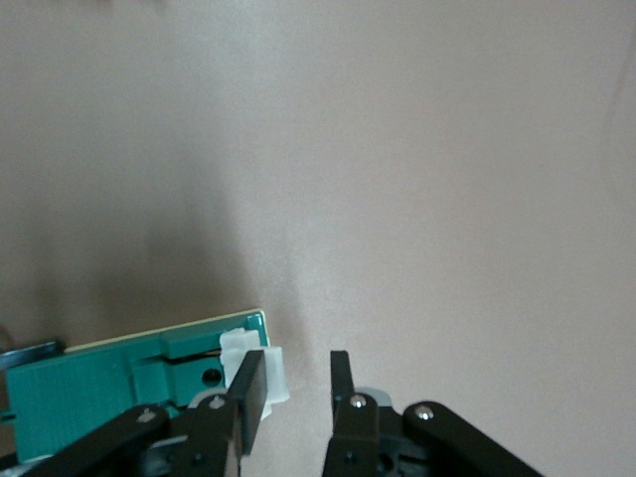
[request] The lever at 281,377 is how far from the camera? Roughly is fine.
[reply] 0.17 metres
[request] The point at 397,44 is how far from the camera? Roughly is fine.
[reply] 0.27 metres
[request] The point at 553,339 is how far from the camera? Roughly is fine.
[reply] 0.27 metres
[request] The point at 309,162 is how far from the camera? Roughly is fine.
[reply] 0.25 metres
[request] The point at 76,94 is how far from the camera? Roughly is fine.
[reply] 0.22 metres
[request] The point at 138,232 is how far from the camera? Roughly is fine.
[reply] 0.22 metres
